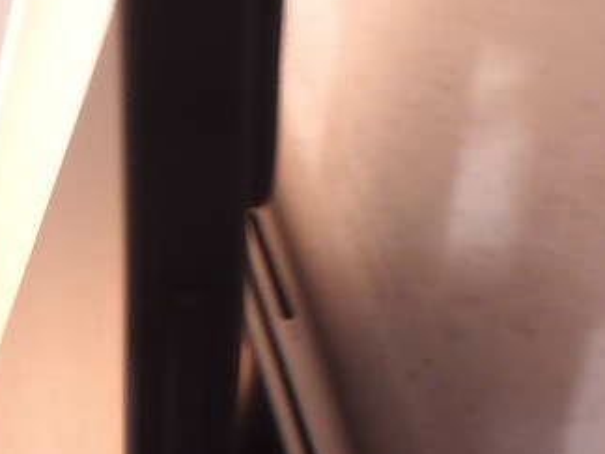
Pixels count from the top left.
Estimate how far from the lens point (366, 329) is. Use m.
About 0.124 m.

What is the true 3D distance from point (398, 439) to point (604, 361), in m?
About 0.037 m.

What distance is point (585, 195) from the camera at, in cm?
About 9.2 cm.

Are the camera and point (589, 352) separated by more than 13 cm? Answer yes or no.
No.

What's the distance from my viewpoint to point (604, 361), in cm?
About 9.1 cm.

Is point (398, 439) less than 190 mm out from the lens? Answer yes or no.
Yes.

